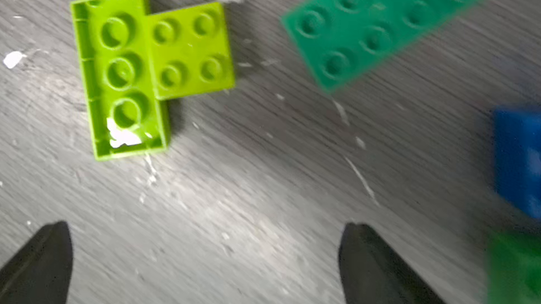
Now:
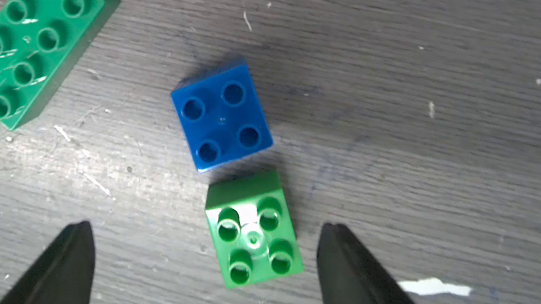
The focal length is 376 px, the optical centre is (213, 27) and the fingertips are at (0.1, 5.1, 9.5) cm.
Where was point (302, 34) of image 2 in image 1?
out of view
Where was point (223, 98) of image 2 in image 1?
out of view
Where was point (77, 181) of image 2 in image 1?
[341, 169]
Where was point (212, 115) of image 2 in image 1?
out of view
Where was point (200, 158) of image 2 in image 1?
out of view
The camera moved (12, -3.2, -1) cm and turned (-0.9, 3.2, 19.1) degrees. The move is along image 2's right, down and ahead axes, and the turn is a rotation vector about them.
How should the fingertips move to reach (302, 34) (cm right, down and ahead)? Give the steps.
In image 1: out of view, so can't triangulate
Depth by eye ~ 15.8 cm
Right of the camera = (x - centre x) * depth / focal length = (302 - 213) * 15.8 / 376 = 3.7 cm
Down from the camera = (y - centre y) * depth / focal length = (34 - 27) * 15.8 / 376 = 0.3 cm
From the fingertips = (right, down, depth) - fingertips = (3.7, 0.3, 15.8) - (0.1, 5.1, 9.5) = (3.6, -4.8, 6.3) cm
Would closing now pinch that exact spot? no
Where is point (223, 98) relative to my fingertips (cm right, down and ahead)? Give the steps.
In image 1: out of view, so can't triangulate
Depth by eye ~ 13.7 cm
Right of the camera ~ 0.4 cm
Down from the camera ~ 2.4 cm
From the fingertips = (right, down, depth) - fingertips = (0.4, 2.4, 13.7) - (0.1, 5.1, 9.5) = (0.3, -2.7, 4.2) cm
Would closing now pinch that exact spot? no
